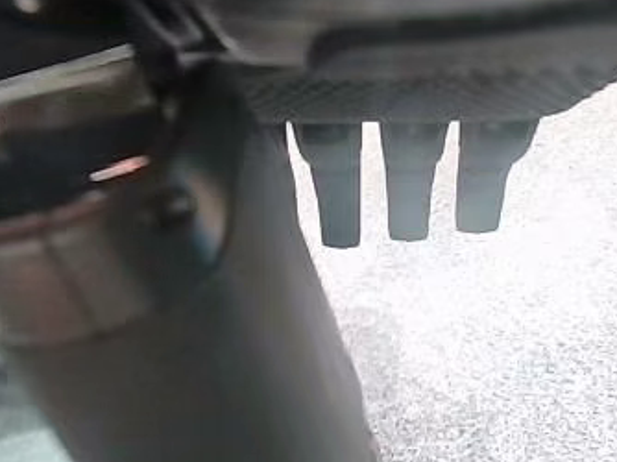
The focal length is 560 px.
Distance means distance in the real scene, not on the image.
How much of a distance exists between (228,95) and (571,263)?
59.6cm

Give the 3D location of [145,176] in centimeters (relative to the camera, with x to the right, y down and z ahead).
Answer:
(-1.6, -0.5, 5.8)

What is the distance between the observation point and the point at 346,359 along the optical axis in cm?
8.5

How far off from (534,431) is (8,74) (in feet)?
1.882

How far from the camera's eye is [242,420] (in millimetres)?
67

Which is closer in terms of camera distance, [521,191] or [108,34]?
[108,34]

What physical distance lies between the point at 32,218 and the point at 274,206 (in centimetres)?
2.5

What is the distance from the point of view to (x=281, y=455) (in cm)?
7.1

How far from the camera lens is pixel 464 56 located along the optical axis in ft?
0.196

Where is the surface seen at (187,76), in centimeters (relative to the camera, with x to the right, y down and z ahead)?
(-1.3, -1.7, 6.4)

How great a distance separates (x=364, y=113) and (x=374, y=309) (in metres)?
0.533

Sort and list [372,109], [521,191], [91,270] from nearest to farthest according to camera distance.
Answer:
1. [91,270]
2. [372,109]
3. [521,191]

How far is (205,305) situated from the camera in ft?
0.202

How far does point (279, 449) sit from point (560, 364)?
1.815 ft

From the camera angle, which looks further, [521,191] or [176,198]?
[521,191]

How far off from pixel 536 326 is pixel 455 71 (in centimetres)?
55.8

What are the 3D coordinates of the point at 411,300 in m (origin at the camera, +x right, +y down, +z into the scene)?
(0.112, 0.075, 0.595)

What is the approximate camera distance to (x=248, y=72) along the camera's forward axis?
0.219 feet

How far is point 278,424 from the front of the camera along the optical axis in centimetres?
7.0

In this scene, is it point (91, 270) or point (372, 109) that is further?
point (372, 109)

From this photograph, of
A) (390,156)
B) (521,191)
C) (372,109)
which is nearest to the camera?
(372,109)

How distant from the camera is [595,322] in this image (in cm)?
55.5

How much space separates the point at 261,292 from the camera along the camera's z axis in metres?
0.066
